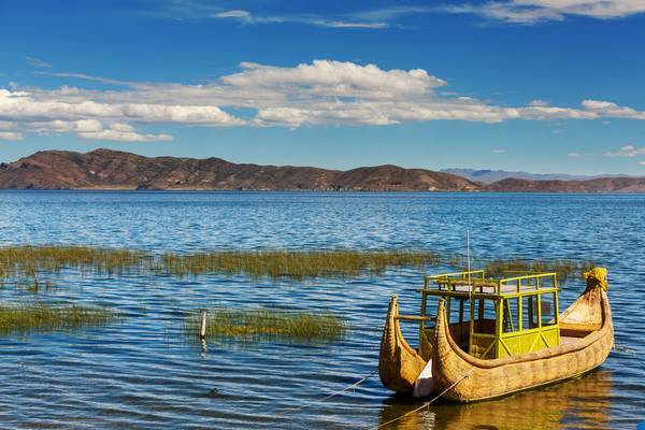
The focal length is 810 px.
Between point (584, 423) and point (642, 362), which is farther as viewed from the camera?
point (642, 362)

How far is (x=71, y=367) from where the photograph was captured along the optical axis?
84.0ft

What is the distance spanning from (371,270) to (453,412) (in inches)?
1241

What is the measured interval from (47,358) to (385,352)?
11.5 metres

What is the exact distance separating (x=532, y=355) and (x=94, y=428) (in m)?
12.2

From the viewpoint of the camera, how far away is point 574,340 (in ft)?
88.5

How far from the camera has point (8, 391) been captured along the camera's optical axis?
22656 mm

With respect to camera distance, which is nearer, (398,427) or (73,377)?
(398,427)

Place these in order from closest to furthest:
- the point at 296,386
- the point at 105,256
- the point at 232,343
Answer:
the point at 296,386 < the point at 232,343 < the point at 105,256

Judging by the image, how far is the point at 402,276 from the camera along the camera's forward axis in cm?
5016

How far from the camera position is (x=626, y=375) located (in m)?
26.0

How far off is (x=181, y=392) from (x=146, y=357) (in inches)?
177

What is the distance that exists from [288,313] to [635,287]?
2165 centimetres

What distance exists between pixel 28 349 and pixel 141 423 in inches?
366

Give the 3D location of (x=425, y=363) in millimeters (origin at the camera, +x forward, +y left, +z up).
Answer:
(22938, -2892, -4195)

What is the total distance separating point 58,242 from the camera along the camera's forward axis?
75438 millimetres

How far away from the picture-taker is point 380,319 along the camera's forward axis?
3491cm

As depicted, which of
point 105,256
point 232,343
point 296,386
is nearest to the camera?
point 296,386

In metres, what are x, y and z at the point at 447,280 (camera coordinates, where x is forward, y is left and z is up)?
(23.62, -3.63, -1.89)

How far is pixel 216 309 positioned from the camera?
36250 millimetres

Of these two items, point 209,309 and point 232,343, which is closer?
point 232,343

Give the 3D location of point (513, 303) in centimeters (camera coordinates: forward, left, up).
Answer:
(3984, -934, -434)

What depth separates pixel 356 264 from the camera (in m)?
54.6
